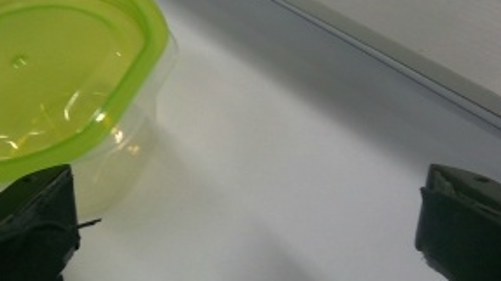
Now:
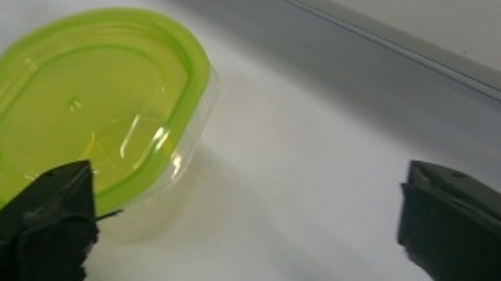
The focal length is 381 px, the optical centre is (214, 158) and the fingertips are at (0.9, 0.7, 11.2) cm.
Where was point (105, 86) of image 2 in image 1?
[54, 44]
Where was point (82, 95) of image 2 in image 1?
[29, 53]
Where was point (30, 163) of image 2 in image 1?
out of view
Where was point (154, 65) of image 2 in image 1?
[110, 30]
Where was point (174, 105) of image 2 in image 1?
[127, 70]
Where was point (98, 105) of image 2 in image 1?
[46, 65]
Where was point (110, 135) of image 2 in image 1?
[56, 96]
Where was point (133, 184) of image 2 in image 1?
[75, 145]
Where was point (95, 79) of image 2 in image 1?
[43, 36]
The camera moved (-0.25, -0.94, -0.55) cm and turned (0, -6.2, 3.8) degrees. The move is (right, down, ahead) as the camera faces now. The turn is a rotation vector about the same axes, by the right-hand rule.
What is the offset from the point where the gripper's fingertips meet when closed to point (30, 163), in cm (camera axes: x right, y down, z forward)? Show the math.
Match in image 1: out of view, so can't triangulate
Depth ≈ 14.6 cm
Right of the camera = (x − centre x) × depth / focal length = (30 − 214) × 14.6 / 381 = -7.1 cm
Down from the camera = (y − centre y) × depth / focal length = (163 − 158) × 14.6 / 381 = 0.2 cm
Offset = (right, down, depth) − fingertips = (-7.1, 0.2, 14.6) − (0.9, 0.7, 11.2) = (-8.0, -0.5, 3.4) cm
If I closed now, would that point be between the fingertips? no
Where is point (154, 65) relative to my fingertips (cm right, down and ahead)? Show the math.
Match in image 1: (110, 30)
Lens distortion: small
Without the rotation = (110, 30) rotated by (0, 6.2, -3.8) degrees = (145, 39)
Disparity in y = 39 − 65 = -26 px
Pixels from centre = 39 − 158 = -119 px
Depth = (focal length × move down − pixels from centre × move ahead) / disparity = (381 × (-0.94) − (-119) × (-0.55)) / (-26) = (-358.14 − 65.45) / (-26) = -423.59 / (-26) = 16.3 cm
Right of the camera = (x − centre x) × depth / focal length = (154 − 214) × 16.3 / 381 = -2.6 cm
Down from the camera = (y − centre y) × depth / focal length = (65 − 158) × 16.3 / 381 = -4.0 cm
Offset = (right, down, depth) − fingertips = (-2.6, -4.0, 16.3) − (0.9, 0.7, 11.2) = (-3.5, -4.7, 5.1) cm
If I closed now, would that point be between the fingertips? no
